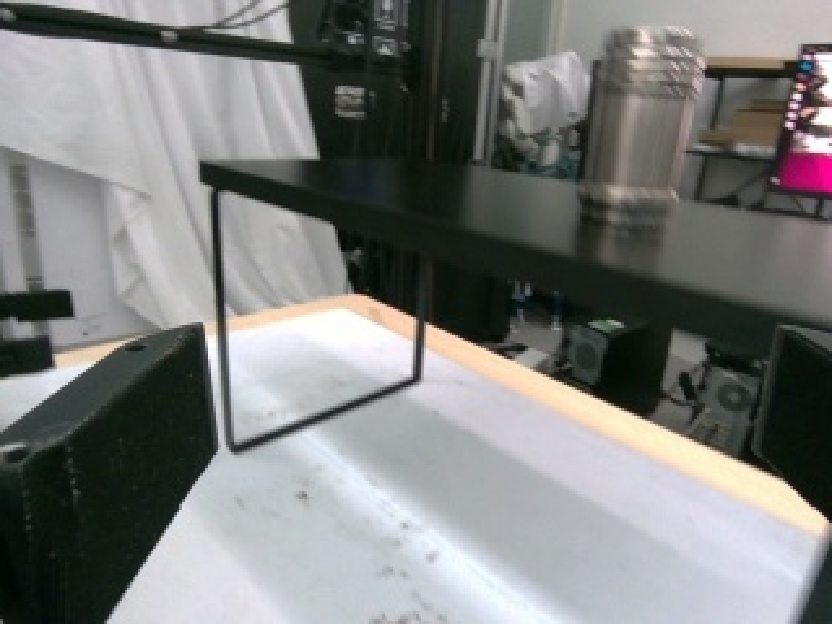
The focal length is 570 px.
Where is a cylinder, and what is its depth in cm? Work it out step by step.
Pixel: (648, 71)
Edge pixels: (589, 119), (687, 132)
Span in pixels = √((687 − 589)² + (132 − 119)²) = 99 px
Real span ≈ 4.1 cm
Distance = focal length × real span ÷ span in pixels = 570 × 4.1 ÷ 99 = 23.6 cm
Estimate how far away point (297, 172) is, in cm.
35.1
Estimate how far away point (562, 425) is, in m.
0.504
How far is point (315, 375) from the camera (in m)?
0.562
